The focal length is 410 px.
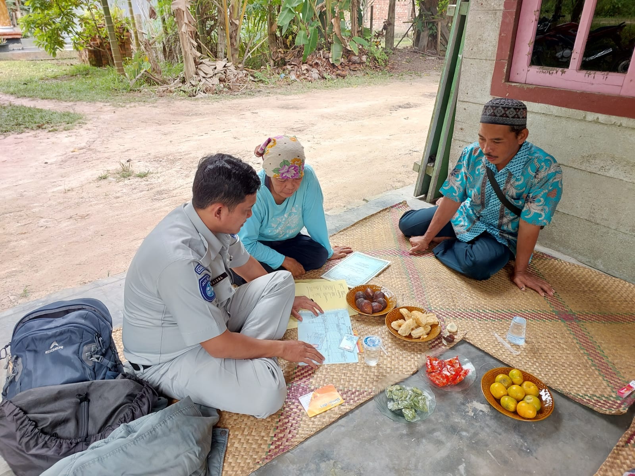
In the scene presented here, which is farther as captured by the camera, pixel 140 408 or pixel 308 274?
pixel 308 274

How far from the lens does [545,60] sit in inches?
113

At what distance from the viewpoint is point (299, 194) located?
8.25 ft

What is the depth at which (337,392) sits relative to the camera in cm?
184

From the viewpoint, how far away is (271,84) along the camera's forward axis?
948 centimetres

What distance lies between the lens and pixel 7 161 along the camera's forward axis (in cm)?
488

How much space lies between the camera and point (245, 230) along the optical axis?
2.44 metres

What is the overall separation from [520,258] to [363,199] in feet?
5.47

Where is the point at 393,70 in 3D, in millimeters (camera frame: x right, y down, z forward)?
(2193, -4825, 11688)

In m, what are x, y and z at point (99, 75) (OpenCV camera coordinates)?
(-5.31, -3.96, 9.92)

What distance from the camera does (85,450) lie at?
1401 mm

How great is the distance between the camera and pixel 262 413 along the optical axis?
1.69m

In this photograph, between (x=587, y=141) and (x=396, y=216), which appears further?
(x=396, y=216)

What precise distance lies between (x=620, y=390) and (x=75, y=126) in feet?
23.2

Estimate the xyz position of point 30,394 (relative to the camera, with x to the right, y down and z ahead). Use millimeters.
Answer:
(-1013, 555, 1438)

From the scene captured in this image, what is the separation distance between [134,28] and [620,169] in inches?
392

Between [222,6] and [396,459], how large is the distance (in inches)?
380

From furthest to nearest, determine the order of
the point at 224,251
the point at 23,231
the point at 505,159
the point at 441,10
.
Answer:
the point at 441,10 > the point at 23,231 > the point at 505,159 > the point at 224,251

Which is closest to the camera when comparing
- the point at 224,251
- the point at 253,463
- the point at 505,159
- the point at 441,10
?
the point at 253,463

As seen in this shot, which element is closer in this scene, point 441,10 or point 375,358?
point 375,358

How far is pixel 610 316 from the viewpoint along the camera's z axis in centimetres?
239

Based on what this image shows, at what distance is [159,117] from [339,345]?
6076 millimetres

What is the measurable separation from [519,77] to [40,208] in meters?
4.32
